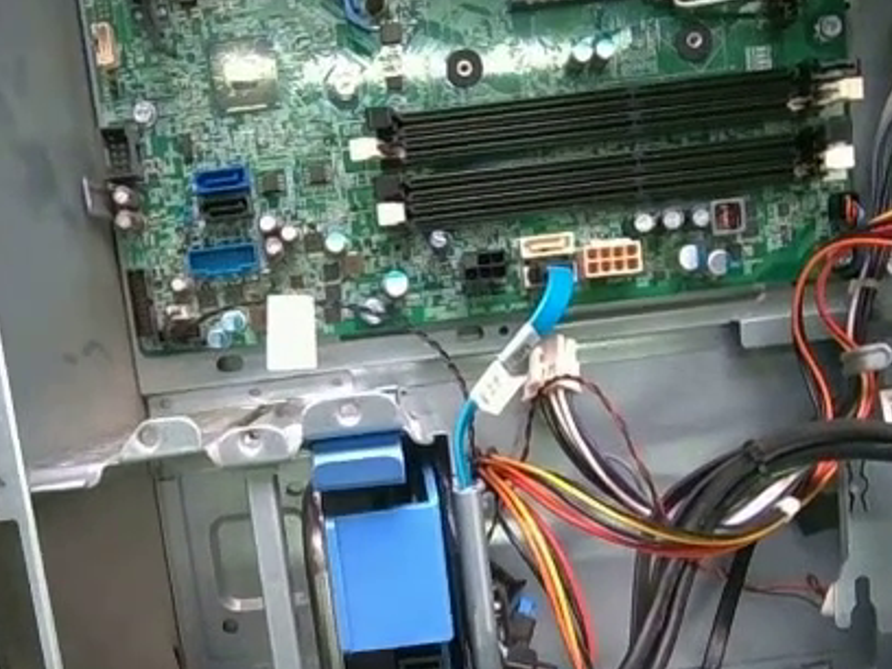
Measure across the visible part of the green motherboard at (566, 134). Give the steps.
Actual size ≈ 23.5 cm
Edge pixels: (103, 134), (847, 134)
Apparent size = 847 - 103 = 744 px
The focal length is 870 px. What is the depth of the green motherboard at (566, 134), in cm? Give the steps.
Depth = focal length · actual size / apparent size = 870 · 23.5 / 744 = 27.5 cm
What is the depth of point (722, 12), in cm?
27.9
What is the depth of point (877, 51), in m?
0.291
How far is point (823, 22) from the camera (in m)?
0.278
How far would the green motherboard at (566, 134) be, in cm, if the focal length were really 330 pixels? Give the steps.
Depth = focal length · actual size / apparent size = 330 · 23.5 / 744 = 10.4 cm
